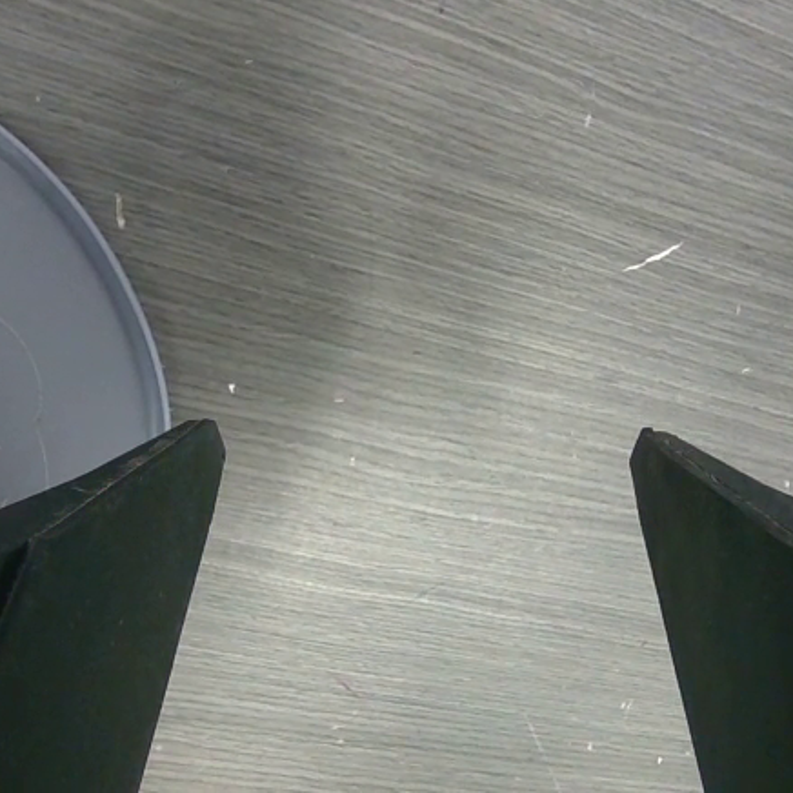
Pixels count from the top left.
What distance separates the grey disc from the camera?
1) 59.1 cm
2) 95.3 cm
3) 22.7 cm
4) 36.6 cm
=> 3
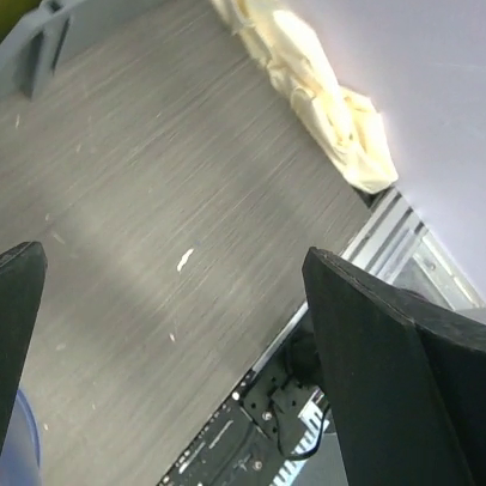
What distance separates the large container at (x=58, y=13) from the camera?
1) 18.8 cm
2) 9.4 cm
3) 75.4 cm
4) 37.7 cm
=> 4
